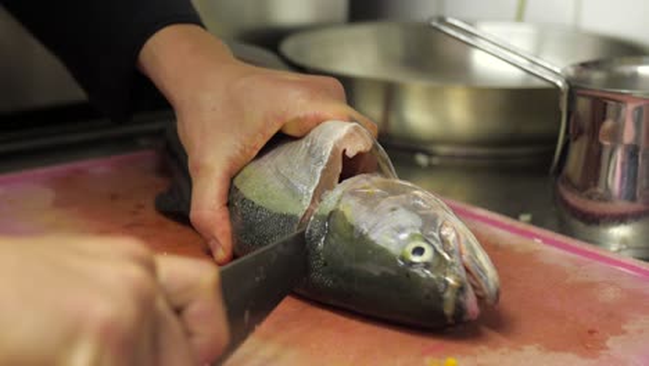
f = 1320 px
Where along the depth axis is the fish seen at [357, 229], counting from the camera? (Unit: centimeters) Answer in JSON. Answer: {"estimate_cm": 83.7}
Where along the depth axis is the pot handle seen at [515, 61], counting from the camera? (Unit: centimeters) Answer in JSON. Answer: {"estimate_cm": 99.7}
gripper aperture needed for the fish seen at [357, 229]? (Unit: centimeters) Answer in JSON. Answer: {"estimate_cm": 9.9}
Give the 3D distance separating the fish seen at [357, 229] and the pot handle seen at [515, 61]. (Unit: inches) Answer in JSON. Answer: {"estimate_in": 9.3}
